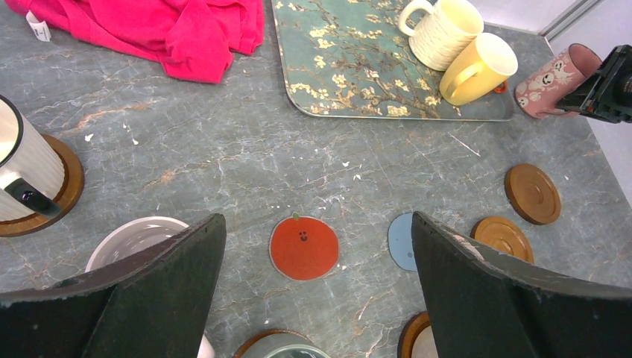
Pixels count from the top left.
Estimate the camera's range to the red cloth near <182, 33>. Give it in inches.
15.7

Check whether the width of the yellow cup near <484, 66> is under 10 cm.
Yep

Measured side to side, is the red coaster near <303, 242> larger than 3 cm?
Yep

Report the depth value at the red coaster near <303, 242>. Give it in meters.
0.394

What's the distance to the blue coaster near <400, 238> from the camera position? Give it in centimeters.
43.7

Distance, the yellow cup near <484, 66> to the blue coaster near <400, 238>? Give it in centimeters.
28.3

